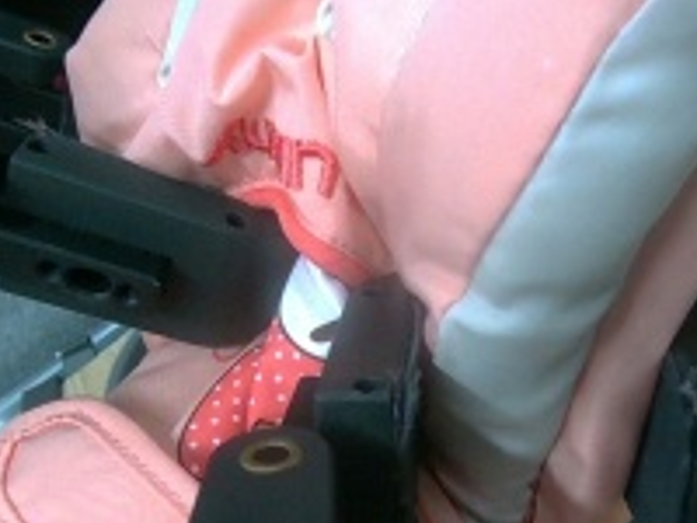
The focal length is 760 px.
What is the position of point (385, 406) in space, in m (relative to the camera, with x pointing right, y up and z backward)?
(0.004, -0.014, -0.071)

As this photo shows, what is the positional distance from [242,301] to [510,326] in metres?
0.037

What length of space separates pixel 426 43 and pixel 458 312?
2.8 centimetres

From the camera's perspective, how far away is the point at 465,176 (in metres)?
0.075

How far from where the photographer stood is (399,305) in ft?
0.291

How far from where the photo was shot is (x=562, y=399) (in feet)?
0.270

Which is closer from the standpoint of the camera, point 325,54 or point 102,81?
point 325,54

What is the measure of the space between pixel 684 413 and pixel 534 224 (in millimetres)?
25

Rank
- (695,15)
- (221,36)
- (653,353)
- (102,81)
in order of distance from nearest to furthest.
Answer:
(695,15)
(653,353)
(221,36)
(102,81)

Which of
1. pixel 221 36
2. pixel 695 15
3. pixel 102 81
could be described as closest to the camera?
pixel 695 15

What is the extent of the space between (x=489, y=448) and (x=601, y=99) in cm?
4.2

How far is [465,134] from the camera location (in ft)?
0.244

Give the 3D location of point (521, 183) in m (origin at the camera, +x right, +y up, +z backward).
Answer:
(0.016, 0.007, -0.069)

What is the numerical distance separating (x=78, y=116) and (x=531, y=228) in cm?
10.6

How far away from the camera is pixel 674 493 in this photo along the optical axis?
0.239ft

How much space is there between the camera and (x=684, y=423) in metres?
0.072

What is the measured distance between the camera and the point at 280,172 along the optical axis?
103 millimetres

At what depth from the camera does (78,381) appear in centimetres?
38.7

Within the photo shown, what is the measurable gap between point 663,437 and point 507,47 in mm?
44

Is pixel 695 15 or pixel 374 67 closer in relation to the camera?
pixel 695 15

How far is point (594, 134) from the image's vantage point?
0.212ft

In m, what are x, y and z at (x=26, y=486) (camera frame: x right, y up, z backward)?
(-0.046, -0.033, -0.114)
